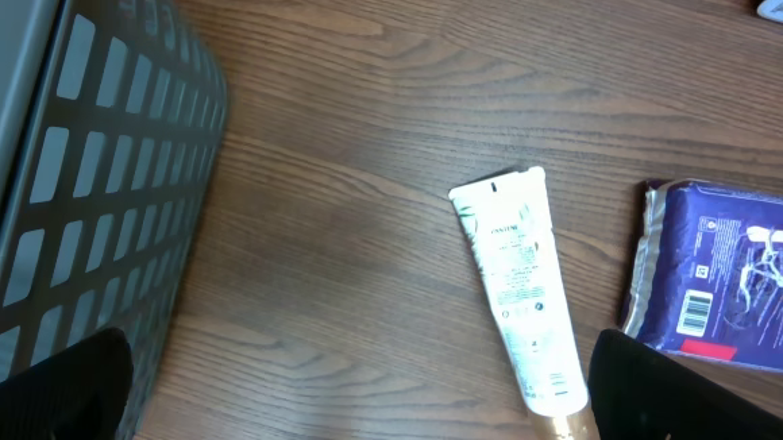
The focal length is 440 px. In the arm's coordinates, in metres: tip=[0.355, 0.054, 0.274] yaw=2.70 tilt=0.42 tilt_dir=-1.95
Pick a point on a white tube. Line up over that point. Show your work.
White tube: pixel (502, 204)
Where the gripper would land: (360, 226)
Offset right in the image ≈ 0.113 m
Offset up in the image ≈ 0.021 m
Image right, in the arm's axes = (cos(yaw), sin(yaw)) = (cos(2.70), sin(2.70)) = (-0.904, 0.427)
Image up, in the arm's axes = (-sin(yaw), cos(yaw)) = (-0.427, -0.904)
Move = offset right · image right + offset up · image up = 0.113 · (-0.904, 0.427) + 0.021 · (-0.427, -0.904) = (-0.111, 0.029) m
New position = tip + move = (0.355, 0.054) + (-0.111, 0.029) = (0.244, 0.083) m
Distance to move = √((-0.111)² + 0.029²) = 0.115 m
Already lined up (within 0.02 m)? 0.115 ≥ 0.02, so no
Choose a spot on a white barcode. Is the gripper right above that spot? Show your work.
White barcode: pixel (697, 298)
Where the gripper would land: (360, 226)
Offset right in the image ≈ 0.245 m
Offset up in the image ≈ -0.044 m
Image right, in the arm's axes = (cos(yaw), sin(yaw)) = (cos(2.70), sin(2.70)) = (-0.904, 0.427)
Image up, in the arm's axes = (-sin(yaw), cos(yaw)) = (-0.427, -0.904)
Move = offset right · image right + offset up · image up = 0.245 · (-0.904, 0.427) + (-0.044) · (-0.427, -0.904) = (-0.203, 0.144) m
New position = tip + move = (0.355, 0.054) + (-0.203, 0.144) = (0.152, 0.198) m
Distance to move = √((-0.203)² + 0.144²) = 0.249 m
Lined up (within 0.02 m)? 0.249 ≥ 0.02, so no
